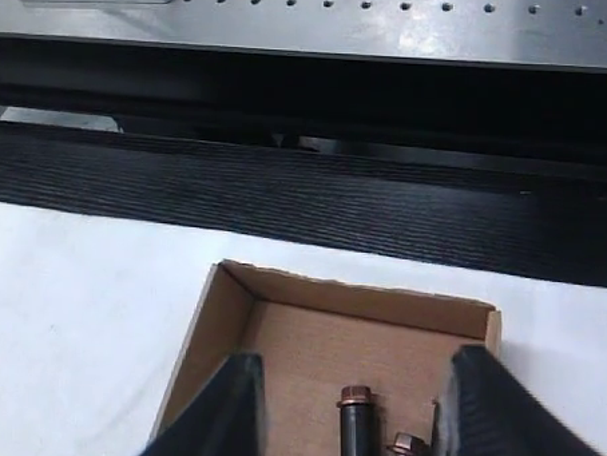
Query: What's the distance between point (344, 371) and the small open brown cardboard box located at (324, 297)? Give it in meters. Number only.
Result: 0.042
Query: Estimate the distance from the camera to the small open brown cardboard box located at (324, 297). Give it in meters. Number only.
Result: 0.356
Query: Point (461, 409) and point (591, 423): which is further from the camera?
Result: point (591, 423)
